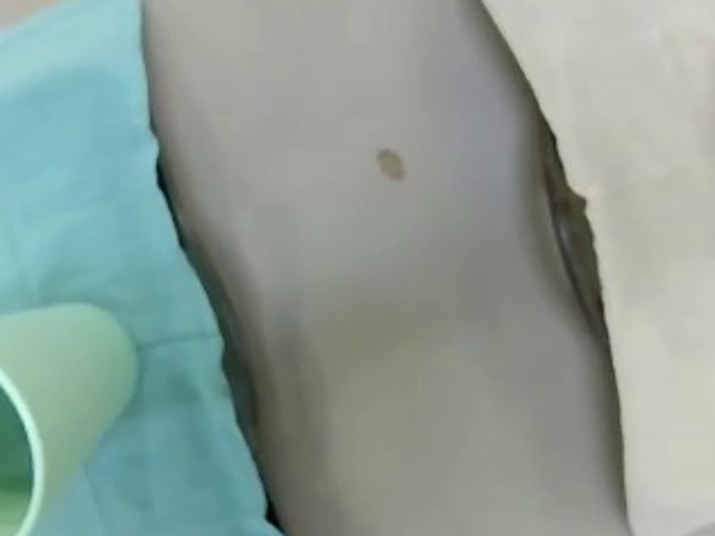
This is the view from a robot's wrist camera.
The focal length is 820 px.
For this image, determine the depth of the point at [209, 176]. Answer: about 393 mm
Measure how far the point at [498, 323] and the point at [623, 46] are from each other. Answer: about 151 mm
Estimate how far from the lens the point at [498, 323] is. Answer: about 411 mm
Is the point at [416, 3] less than 300 mm away from where the picture was taken? Answer: no
Can you tell how far the point at [584, 378] is from the camera? Answer: about 419 mm
how far apart the point at [209, 176] and the point at [339, 359] Answer: about 111 mm
